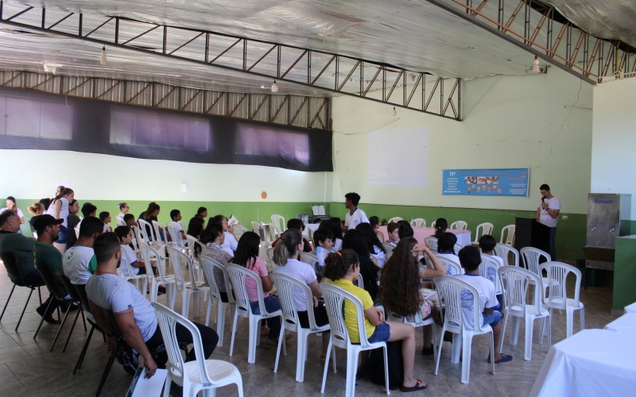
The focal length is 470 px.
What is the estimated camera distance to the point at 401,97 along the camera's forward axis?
12.3 m

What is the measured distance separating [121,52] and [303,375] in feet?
22.6

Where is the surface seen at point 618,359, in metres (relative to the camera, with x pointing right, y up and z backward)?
(1.22, -0.66, -1.92)

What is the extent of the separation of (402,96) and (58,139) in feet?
26.7

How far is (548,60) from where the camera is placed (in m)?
6.24

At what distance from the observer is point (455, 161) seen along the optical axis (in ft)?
36.9

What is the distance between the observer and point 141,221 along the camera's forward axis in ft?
27.5

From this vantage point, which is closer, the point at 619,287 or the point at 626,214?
the point at 619,287

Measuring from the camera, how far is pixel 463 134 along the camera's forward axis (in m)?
11.1

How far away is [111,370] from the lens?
372cm

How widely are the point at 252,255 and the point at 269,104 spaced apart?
30.9ft

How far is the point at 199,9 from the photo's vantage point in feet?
20.4

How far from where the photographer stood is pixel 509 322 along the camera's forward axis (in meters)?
5.24

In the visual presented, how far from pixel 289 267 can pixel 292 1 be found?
362cm

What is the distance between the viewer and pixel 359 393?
3.37 m

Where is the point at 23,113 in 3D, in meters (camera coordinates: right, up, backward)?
(-5.99, 1.72, -9.57)

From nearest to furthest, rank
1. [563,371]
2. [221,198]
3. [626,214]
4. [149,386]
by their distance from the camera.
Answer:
[563,371], [149,386], [626,214], [221,198]

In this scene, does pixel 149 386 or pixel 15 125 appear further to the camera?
pixel 15 125

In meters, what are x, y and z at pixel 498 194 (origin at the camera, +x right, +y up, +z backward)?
(4.03, 0.08, -10.52)

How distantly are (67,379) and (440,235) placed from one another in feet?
11.4

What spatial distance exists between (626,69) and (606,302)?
4.40m

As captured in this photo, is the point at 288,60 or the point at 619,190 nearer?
the point at 619,190

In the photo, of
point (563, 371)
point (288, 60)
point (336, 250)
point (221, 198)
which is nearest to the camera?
point (563, 371)
